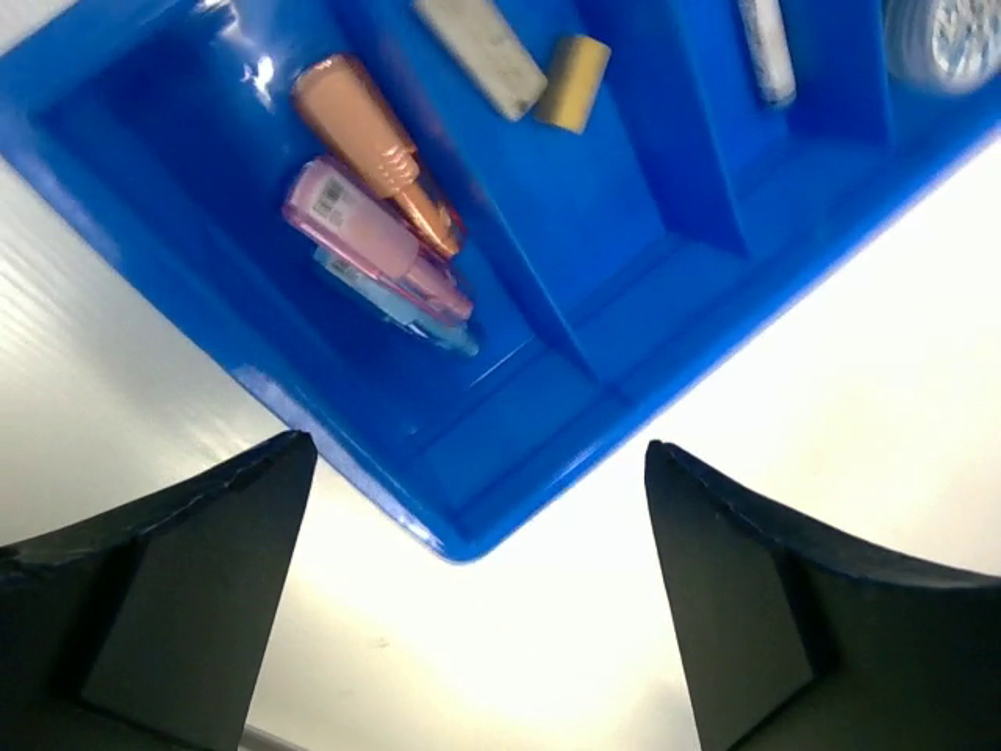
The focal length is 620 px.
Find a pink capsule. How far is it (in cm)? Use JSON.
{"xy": [371, 230], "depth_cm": 22.2}
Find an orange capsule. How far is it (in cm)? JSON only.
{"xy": [368, 144], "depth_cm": 21.4}
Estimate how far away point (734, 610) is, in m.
0.092
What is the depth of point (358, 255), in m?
0.220
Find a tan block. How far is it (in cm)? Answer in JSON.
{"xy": [571, 82], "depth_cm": 23.1}
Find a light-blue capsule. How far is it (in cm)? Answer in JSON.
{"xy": [405, 305], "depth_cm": 24.4}
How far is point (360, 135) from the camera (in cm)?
21.2
